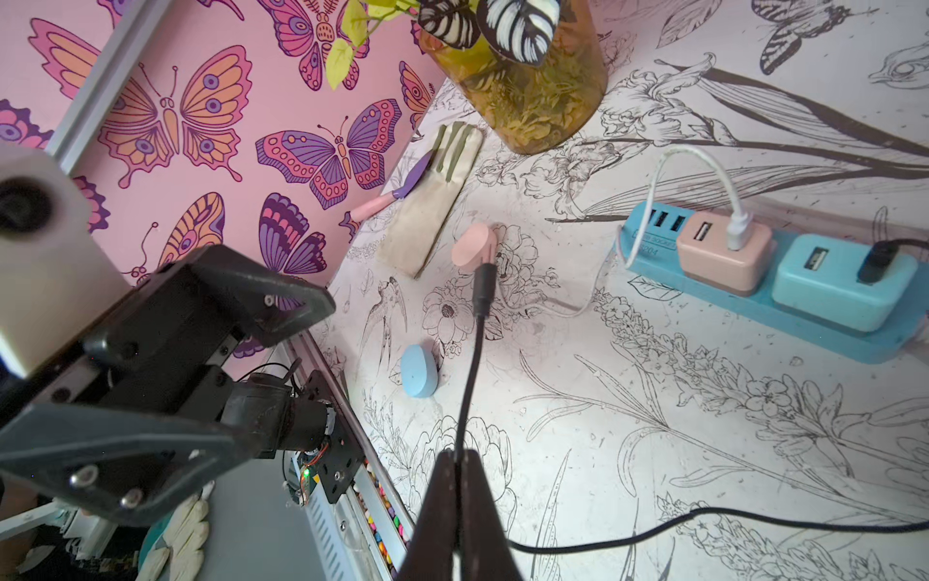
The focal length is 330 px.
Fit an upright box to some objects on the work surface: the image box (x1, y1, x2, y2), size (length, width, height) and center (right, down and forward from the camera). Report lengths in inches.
- light blue round object: [401, 344, 437, 398], [2.1, 1.6, 1.0], [-2.0, 3.6, 15.2] in
- pink round plug: [452, 223, 497, 272], [2.2, 1.5, 1.0], [0.7, -1.8, 15.8] in

